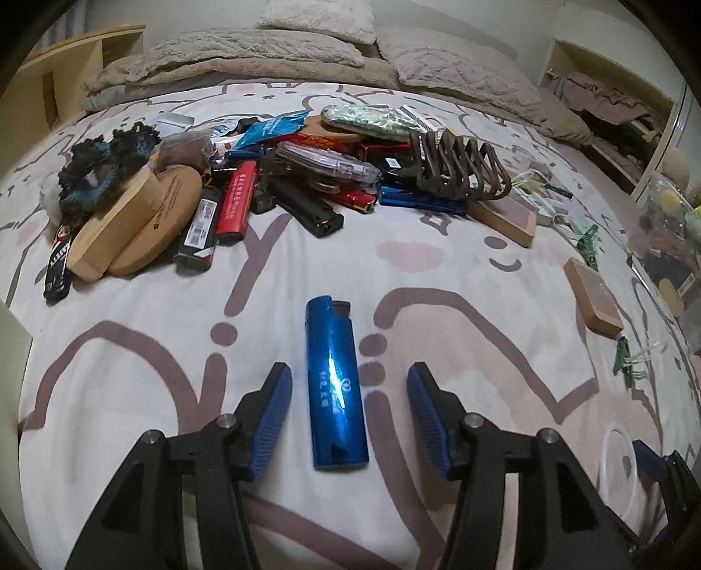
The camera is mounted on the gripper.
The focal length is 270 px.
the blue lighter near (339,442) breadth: 2.1 centimeters
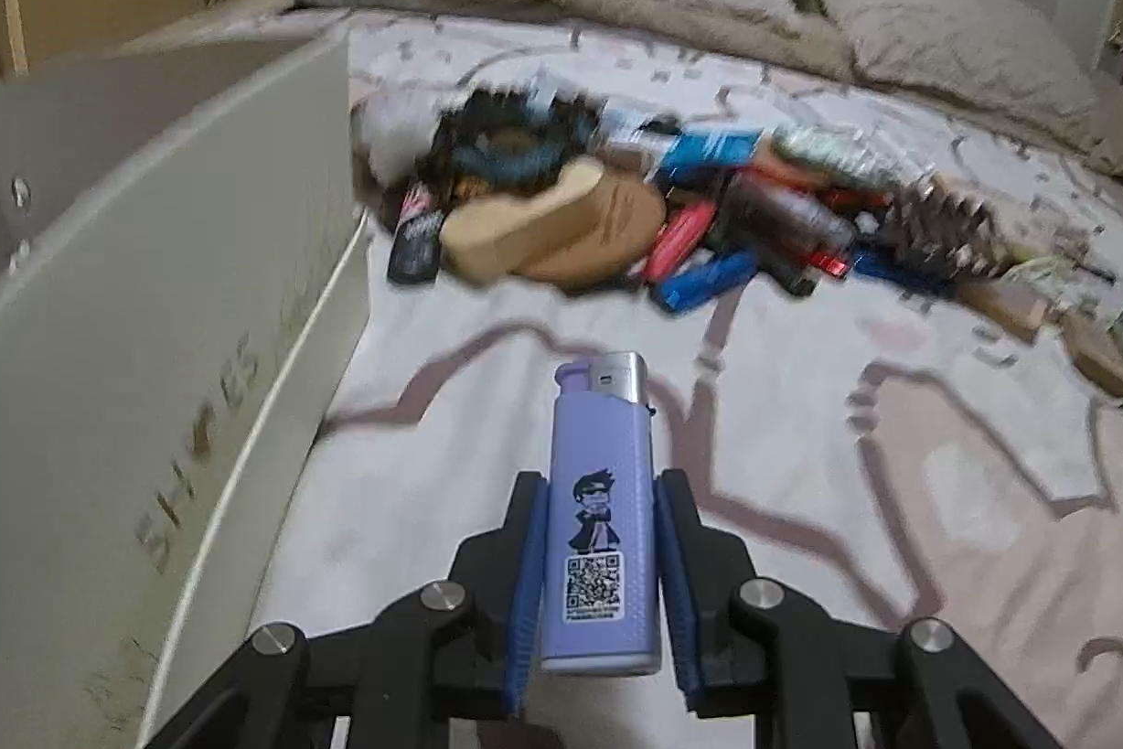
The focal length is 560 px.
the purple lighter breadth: 2.1 centimeters
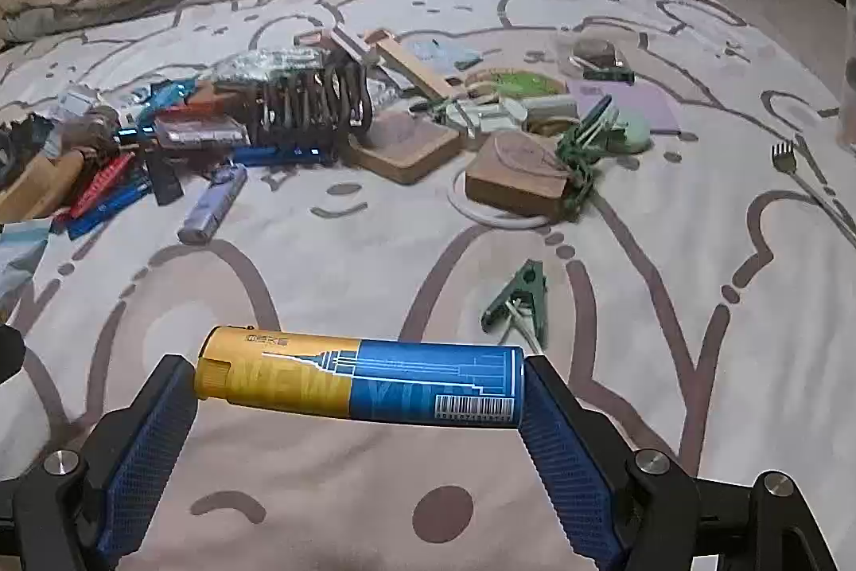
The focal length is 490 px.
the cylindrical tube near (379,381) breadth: 1.8 centimeters
